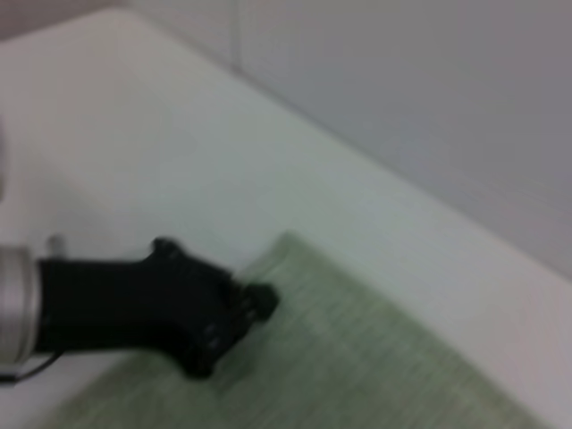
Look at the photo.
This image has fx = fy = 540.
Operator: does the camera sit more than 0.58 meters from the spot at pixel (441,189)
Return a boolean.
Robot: False
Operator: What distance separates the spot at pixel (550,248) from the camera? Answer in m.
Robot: From the viewpoint of this photo, the spot at pixel (550,248) is 0.391 meters away.
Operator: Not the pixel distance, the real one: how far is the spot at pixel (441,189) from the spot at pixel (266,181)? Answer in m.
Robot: The distance separating the spot at pixel (441,189) and the spot at pixel (266,181) is roughly 0.141 meters.
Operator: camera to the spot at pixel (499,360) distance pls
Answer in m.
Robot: Relative to the camera, the spot at pixel (499,360) sits at a depth of 0.344 meters.
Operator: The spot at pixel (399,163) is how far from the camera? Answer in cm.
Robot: The camera sees the spot at pixel (399,163) at a depth of 45.3 centimeters.
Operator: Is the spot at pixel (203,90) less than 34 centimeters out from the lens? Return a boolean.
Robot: False
